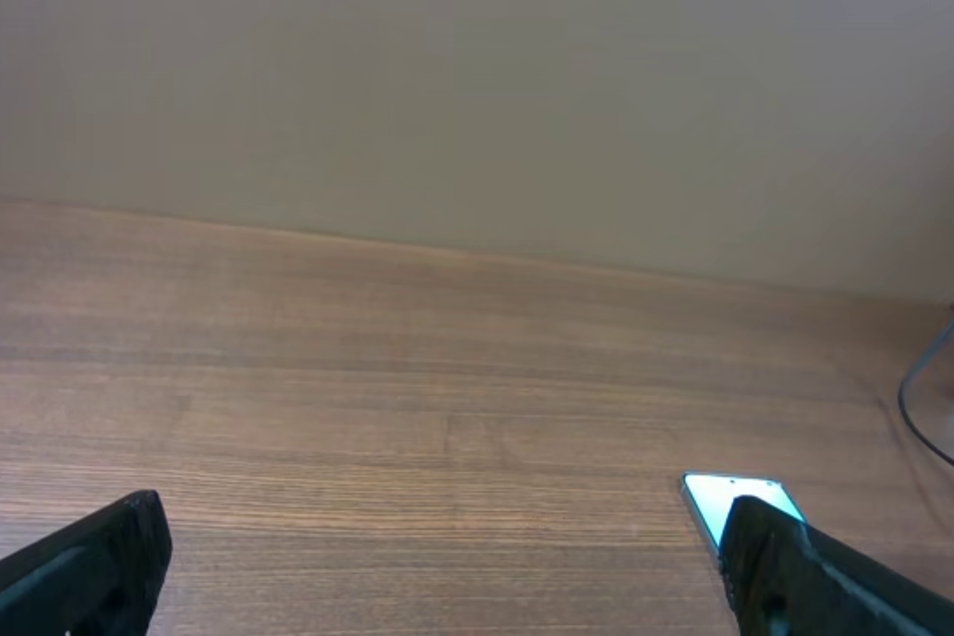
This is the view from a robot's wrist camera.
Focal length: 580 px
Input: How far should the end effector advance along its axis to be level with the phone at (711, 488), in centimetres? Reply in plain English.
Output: The forward offset of the phone at (711, 488) from the gripper's fingertips along the gripper's axis is 20.4 centimetres.
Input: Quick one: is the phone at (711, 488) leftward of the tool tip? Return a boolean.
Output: False
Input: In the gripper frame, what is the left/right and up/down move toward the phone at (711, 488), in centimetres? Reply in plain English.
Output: To center the phone at (711, 488) on the tool axis, the gripper moves 16.0 centimetres to the right and 18.0 centimetres down.
